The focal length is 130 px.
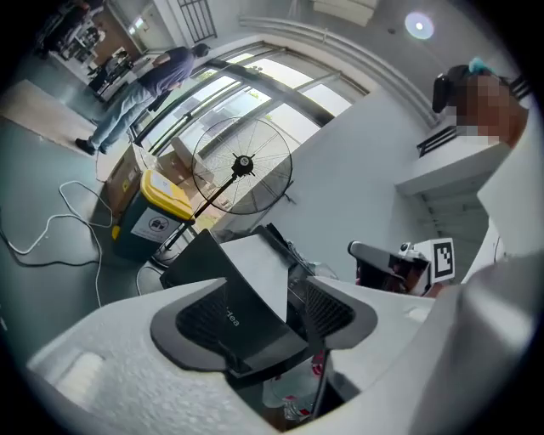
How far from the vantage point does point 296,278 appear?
456mm

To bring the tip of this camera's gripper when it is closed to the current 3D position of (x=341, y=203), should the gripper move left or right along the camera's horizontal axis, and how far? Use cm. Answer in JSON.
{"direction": "right", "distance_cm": 74.0}

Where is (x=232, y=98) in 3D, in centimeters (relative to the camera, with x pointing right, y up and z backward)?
(-68.5, 213.1, -184.3)

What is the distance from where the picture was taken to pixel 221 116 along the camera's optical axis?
5.824ft

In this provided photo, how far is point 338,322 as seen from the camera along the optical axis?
2.59 inches

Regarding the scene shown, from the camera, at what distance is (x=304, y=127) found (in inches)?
69.33

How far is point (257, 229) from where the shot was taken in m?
0.503

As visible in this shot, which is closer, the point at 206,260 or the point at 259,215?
the point at 206,260

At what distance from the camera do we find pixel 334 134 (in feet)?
4.330

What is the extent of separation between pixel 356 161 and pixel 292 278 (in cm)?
150.9

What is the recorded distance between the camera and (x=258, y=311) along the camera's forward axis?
5.13 inches

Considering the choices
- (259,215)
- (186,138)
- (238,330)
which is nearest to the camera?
(238,330)

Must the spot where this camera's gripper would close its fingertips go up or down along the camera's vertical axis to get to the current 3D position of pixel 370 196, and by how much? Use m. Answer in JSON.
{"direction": "up", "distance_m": 0.246}

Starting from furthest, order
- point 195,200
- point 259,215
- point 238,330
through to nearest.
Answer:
point 195,200
point 259,215
point 238,330

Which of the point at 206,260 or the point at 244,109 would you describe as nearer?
the point at 206,260

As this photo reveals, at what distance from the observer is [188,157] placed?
1076 mm

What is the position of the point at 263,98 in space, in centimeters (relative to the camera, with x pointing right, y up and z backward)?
(-11.8, 207.2, -184.1)

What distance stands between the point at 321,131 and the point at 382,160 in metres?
0.903

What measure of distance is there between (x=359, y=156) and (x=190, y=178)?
6.209 feet

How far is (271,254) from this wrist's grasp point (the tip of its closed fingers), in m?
0.322

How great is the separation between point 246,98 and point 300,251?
8.590ft

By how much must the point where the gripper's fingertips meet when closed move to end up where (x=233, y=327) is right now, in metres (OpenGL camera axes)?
(-0.054, -0.091, -0.017)

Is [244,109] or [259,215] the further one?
[244,109]

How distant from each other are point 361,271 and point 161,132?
323.7 cm

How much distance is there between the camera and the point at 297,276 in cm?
46.4

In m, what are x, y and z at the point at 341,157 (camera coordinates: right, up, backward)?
(0.813, 0.638, -1.285)

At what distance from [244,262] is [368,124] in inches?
90.24
